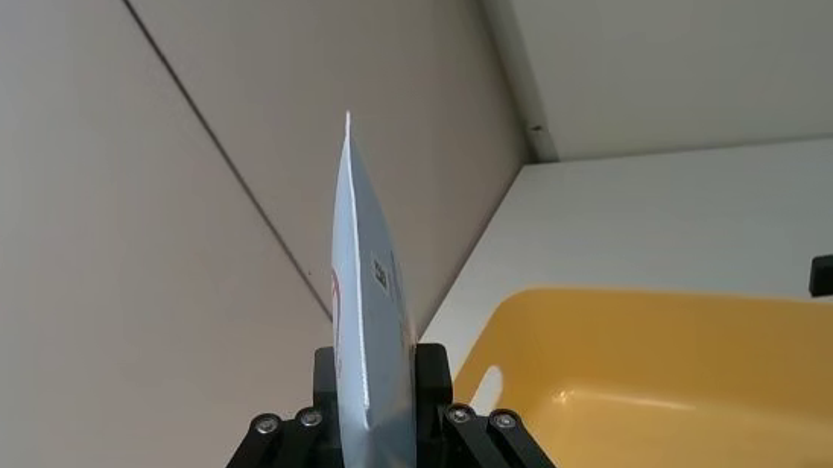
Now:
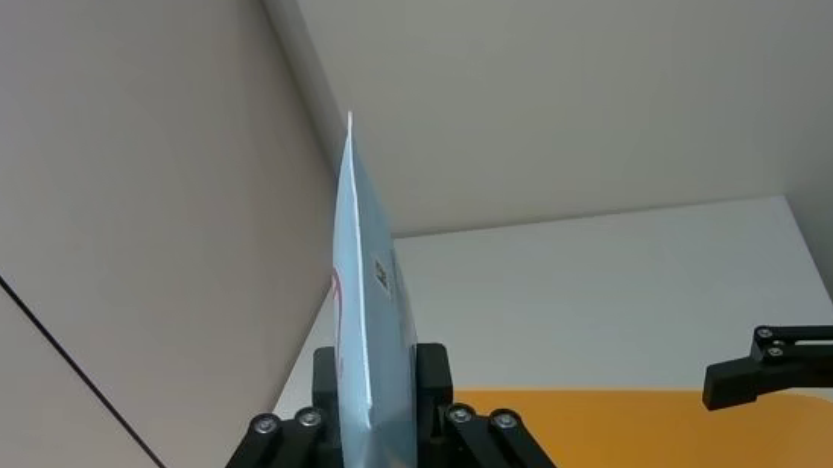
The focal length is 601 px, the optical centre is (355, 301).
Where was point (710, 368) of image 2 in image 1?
[816, 260]
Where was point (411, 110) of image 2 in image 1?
[593, 28]
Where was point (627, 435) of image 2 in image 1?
[768, 343]
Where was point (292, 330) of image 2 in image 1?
[462, 241]
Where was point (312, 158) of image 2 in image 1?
[490, 80]
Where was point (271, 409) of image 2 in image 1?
[439, 308]
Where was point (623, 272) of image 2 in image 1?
[813, 195]
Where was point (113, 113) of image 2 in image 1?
[320, 47]
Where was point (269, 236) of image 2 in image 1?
[446, 154]
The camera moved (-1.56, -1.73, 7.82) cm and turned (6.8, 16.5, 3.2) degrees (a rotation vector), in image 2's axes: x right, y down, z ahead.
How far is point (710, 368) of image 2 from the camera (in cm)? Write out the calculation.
In image 1: (816, 260)
Lens distortion: small
Corrected for the turn = (816, 260) rotated by (-6.8, -16.5, -3.2) degrees = (584, 315)
Parallax in x = 584 - 710 = -126 px
Pixels from centre = 584 - 355 = 229 px
Depth = (focal length × move right - pixels from centre × move ahead) / parallax = (601 × (-1.56) - 229 × 7.82) / (-126) = (-937.56 - 1790.78) / (-126) = -2728.34 / (-126) = 21.7 cm
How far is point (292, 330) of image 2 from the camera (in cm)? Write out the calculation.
In image 1: (462, 241)
Lens distortion: small
Corrected for the turn = (462, 241) rotated by (-6.8, -16.5, -3.2) degrees = (286, 312)
Parallax in y = 312 - 330 = -18 px
Pixels from centre = 312 - 301 = 11 px
Depth = (focal length × move down - pixels from centre × move ahead) / parallax = (601 × (-1.73) - 11 × 7.82) / (-18) = (-1039.73 - 86.02) / (-18) = -1125.75 / (-18) = 62.5 cm
